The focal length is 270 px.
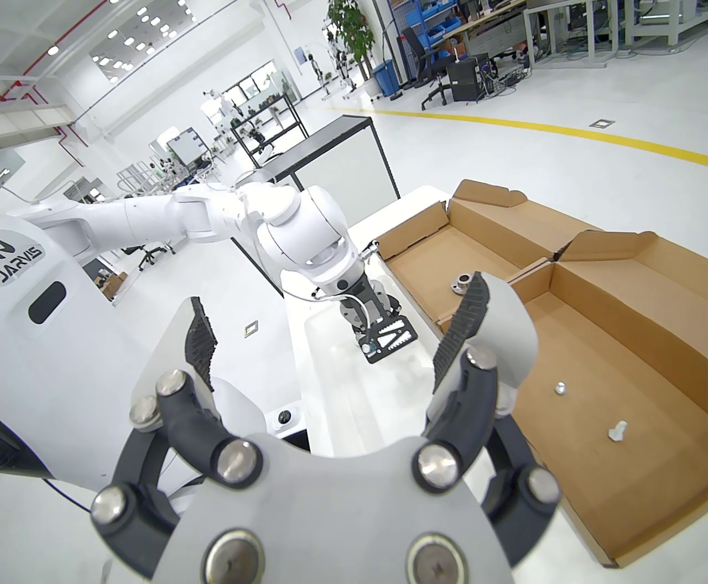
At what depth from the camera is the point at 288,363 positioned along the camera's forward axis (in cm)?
147.5

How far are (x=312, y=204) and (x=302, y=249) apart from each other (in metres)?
0.055

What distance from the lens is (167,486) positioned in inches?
15.77

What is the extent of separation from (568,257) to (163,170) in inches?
244.17

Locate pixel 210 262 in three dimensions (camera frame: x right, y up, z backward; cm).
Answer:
(-150.6, 25.3, -313.3)

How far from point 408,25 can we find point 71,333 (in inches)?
220.37

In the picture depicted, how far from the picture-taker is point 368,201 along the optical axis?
1.142 m

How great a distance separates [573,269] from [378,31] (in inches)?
226.76

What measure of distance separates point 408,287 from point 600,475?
417mm

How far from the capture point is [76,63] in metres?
4.317

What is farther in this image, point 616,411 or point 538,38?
point 538,38

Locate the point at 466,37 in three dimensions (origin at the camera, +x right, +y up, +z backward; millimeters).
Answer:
(1504, 2883, -2878)

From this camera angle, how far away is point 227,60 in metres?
4.828

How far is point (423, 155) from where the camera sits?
2615mm

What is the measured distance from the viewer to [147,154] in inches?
205.83

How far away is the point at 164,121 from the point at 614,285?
6817 millimetres

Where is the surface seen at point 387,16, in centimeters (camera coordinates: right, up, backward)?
(80.2, 428.8, -398.6)

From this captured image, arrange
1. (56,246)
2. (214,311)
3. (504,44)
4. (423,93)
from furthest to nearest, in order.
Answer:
(423,93)
(504,44)
(214,311)
(56,246)

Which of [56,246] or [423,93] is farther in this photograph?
[423,93]

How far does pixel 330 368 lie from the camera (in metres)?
0.553

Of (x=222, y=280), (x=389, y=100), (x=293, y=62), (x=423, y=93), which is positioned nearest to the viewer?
(x=222, y=280)

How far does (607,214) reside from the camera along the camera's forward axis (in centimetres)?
125.1

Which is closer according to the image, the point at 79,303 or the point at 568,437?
the point at 568,437
